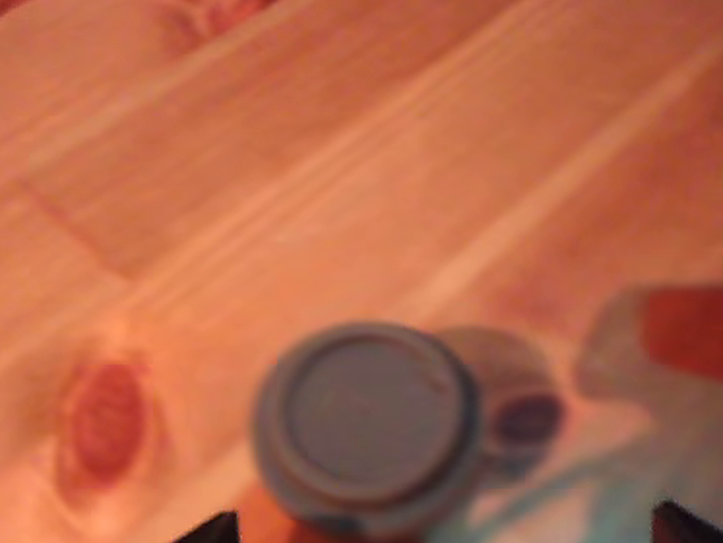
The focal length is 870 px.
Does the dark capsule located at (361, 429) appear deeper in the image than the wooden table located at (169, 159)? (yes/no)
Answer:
No
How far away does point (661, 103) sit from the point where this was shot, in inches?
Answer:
8.9 inches
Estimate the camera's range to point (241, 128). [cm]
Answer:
22.1 centimeters
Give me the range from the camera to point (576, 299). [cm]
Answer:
19.0 centimeters
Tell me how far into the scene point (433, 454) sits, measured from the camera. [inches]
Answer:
4.9 inches
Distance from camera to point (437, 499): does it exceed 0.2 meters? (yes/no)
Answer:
No
